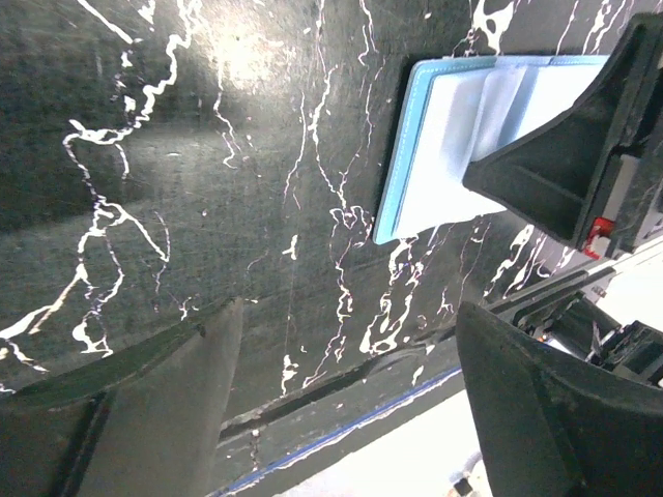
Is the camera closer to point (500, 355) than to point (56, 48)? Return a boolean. True
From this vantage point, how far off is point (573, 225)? Approx. 21.1 centimetres
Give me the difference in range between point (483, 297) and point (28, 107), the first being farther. Approx. 25.9 centimetres
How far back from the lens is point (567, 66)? Approx. 25.3 centimetres
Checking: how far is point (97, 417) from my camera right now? Approx. 6.8 centimetres
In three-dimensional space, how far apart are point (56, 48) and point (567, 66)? Approx. 25.2 centimetres
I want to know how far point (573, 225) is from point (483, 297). Approx. 19.6 centimetres
